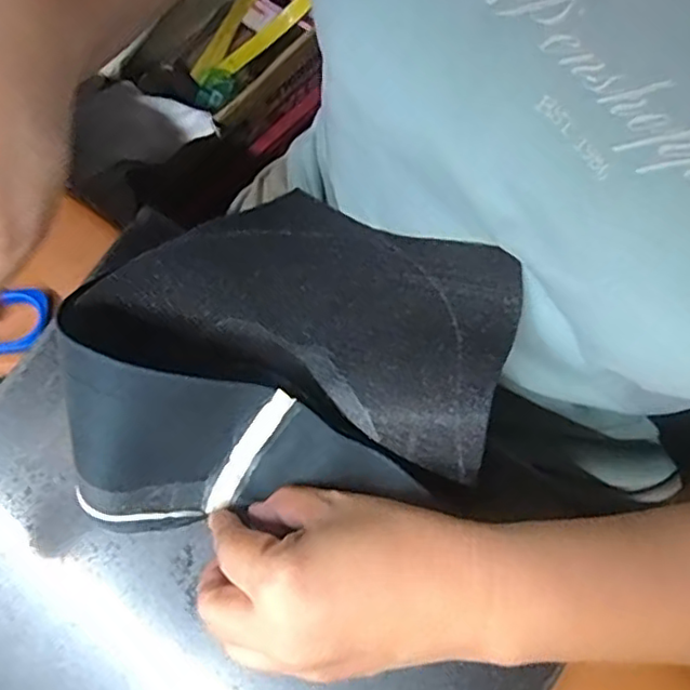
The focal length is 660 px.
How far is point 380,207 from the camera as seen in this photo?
0.355m

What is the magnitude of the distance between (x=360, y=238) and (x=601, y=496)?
248 millimetres

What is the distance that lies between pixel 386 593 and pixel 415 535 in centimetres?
2.5

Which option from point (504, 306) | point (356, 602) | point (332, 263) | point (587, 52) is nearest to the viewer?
point (587, 52)

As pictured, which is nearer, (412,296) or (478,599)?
(478,599)

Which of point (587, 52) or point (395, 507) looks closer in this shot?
point (587, 52)

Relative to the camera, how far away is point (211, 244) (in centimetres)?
34.6

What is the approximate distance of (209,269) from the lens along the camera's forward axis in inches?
13.36

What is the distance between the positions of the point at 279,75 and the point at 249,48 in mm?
136

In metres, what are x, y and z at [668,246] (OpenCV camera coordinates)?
(0.115, -0.035, 0.235)

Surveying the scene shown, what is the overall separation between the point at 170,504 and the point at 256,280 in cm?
12.2

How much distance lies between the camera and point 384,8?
10.34 inches

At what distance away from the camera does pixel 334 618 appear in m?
0.254

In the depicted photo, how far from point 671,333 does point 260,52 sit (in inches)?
28.24

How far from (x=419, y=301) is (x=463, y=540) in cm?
13.6

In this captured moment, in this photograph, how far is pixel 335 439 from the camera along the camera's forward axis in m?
0.315

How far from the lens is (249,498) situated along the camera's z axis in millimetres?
334

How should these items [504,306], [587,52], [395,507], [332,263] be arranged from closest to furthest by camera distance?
[587,52], [395,507], [504,306], [332,263]

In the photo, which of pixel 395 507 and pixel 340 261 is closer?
pixel 395 507

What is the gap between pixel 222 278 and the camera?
341 millimetres

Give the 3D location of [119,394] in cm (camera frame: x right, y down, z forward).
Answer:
(-9.5, 2.1, 27.7)

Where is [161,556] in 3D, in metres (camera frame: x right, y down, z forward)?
(-0.093, 0.107, 0.334)

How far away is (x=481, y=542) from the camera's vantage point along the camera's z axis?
10.42 inches
